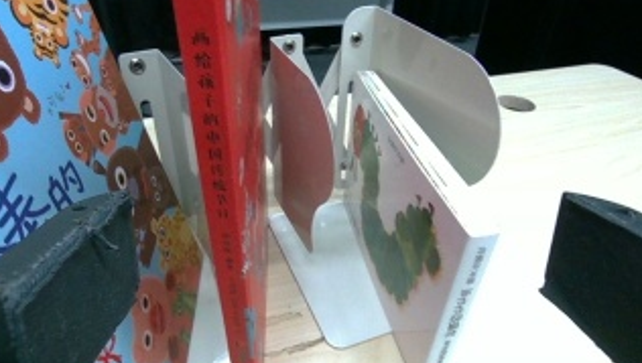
Query: How far into the scene is the thin caterpillar book at <401, 240>, counting from the camera?
Result: About 26.5 cm
Query: In this picture, how far from the camera is the white bookends at <425, 88>?
Result: About 27.4 cm
Query: between the spot at pixel <464, 35> and the red book at <222, 138> which is further from camera
Result: The spot at pixel <464, 35>
Query: Straight-line distance, the white bookends at <425, 88> to the thin caterpillar book at <401, 240>?
Result: About 9.4 cm
Query: When you look at this photo, can you tell me which of the two, the spot at pixel <389, 207> or the spot at pixel <238, 307>, is positioned farther away from the camera that took it?
Result: The spot at pixel <389, 207>
Query: The spot at pixel <210, 112> closer than 7 cm to the lens? Yes or no?
Result: No
Query: Pick the nearer of the spot at pixel <454, 157> and the spot at pixel <338, 284>.
Result: The spot at pixel <454, 157>
